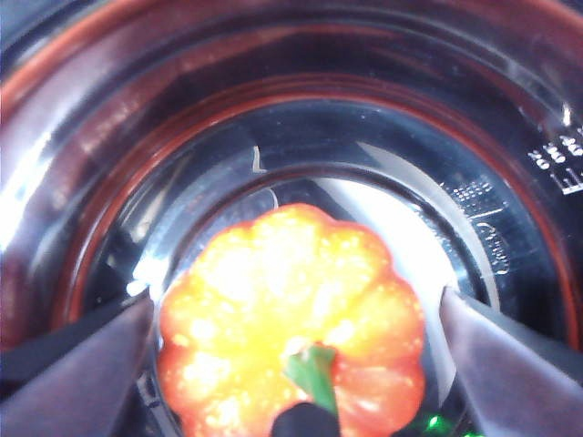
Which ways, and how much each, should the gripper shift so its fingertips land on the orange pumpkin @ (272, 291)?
left: 0.7 centimetres, up: 1.7 centimetres and back: 2.5 centimetres
